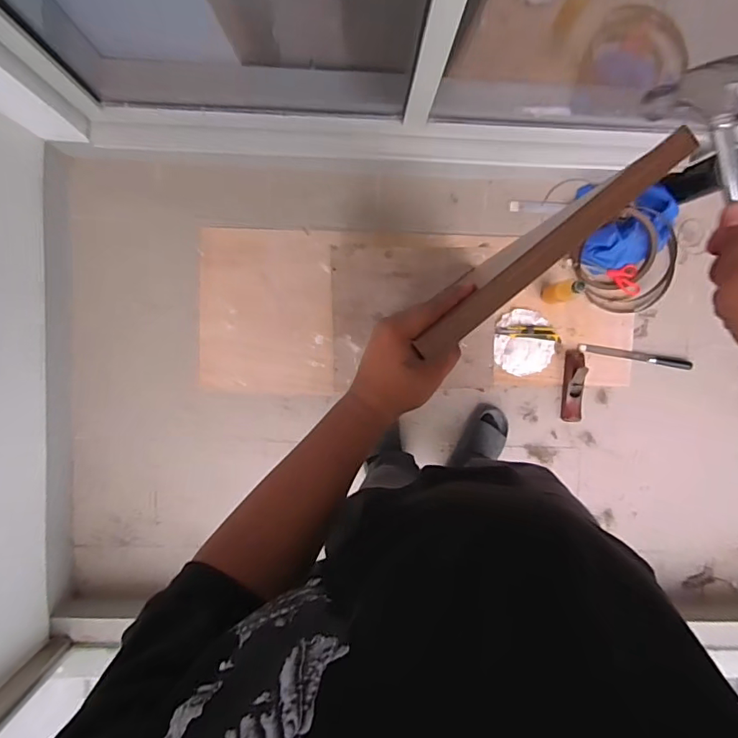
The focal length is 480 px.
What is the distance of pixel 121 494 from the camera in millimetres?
1319

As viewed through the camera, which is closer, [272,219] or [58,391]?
[58,391]

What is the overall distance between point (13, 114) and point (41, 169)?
0.137 metres

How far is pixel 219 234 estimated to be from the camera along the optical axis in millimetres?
1214

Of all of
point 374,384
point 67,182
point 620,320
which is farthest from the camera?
point 620,320

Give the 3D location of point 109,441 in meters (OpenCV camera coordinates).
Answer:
(-0.684, 0.191, 1.274)

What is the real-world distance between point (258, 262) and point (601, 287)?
90.6 centimetres

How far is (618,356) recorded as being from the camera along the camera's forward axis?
129.5cm

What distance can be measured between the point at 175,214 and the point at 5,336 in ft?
1.598

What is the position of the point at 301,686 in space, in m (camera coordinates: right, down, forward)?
(-0.033, 0.156, 0.236)

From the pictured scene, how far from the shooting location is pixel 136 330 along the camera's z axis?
127.0 centimetres

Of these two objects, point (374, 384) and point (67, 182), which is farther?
point (67, 182)

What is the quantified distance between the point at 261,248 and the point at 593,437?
3.366 ft

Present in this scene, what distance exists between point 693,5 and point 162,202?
4.855 ft

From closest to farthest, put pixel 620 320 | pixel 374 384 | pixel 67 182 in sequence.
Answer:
1. pixel 374 384
2. pixel 67 182
3. pixel 620 320

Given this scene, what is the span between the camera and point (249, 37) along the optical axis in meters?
1.062

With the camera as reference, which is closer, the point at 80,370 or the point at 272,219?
the point at 80,370

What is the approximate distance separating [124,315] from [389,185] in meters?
0.767

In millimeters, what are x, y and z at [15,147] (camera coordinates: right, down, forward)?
(-782, -489, 1073)

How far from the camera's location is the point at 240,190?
50.88 inches

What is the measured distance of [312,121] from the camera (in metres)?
1.170

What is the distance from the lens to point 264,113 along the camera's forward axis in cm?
110.4

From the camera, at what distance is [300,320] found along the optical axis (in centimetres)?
129.7
